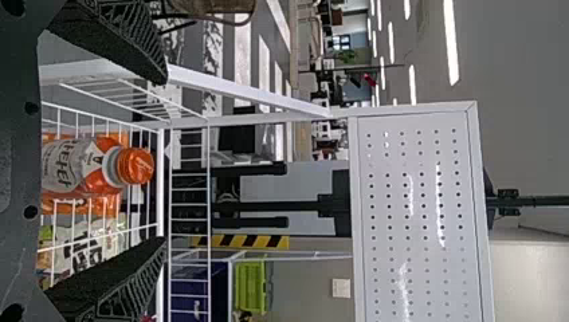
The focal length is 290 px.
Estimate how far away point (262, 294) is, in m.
1.809
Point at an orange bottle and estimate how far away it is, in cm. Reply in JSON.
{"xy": [89, 165], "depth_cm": 27.8}
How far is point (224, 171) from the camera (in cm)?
104.7
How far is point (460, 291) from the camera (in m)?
0.419
